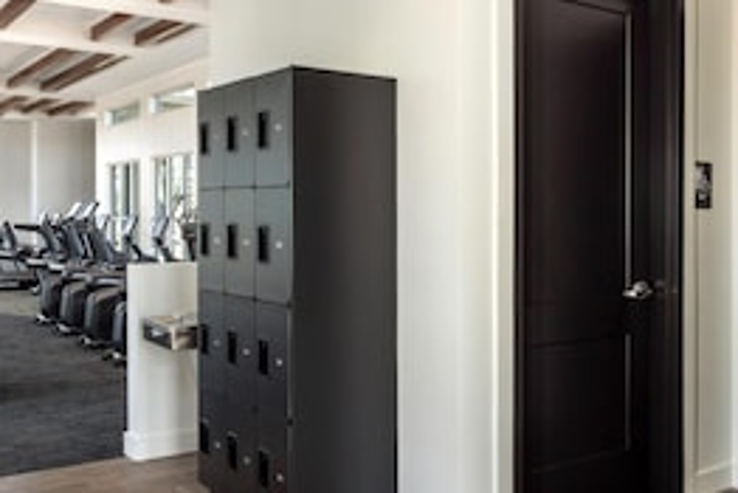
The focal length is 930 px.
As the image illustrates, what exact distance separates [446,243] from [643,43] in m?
1.46

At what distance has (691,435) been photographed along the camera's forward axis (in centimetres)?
401

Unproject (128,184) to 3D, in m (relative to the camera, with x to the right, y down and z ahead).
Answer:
(-3.98, -1.03, 17.17)

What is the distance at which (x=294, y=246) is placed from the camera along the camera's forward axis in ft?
11.8

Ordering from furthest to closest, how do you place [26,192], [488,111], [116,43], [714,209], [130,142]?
[26,192] > [130,142] > [116,43] > [714,209] > [488,111]

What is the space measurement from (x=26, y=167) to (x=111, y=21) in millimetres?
10608

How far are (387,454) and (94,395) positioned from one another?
13.2 ft

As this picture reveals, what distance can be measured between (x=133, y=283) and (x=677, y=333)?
113 inches

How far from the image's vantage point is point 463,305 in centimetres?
339

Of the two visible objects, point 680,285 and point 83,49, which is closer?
point 680,285

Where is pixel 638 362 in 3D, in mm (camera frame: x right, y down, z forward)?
(1231, 531, 4115)

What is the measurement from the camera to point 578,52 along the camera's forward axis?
155 inches

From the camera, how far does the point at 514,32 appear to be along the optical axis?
11.4 feet

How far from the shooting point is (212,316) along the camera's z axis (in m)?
4.38

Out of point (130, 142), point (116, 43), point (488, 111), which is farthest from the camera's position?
point (130, 142)

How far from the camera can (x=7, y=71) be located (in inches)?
628

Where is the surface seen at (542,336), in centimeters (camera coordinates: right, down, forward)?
(73, 38, 386)

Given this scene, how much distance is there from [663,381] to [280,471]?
1.70 m

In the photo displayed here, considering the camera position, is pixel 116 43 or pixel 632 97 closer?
pixel 632 97

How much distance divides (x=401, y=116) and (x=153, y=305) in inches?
84.2

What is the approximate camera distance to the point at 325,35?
420 cm

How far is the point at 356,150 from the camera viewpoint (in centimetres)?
370

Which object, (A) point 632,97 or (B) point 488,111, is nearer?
(B) point 488,111
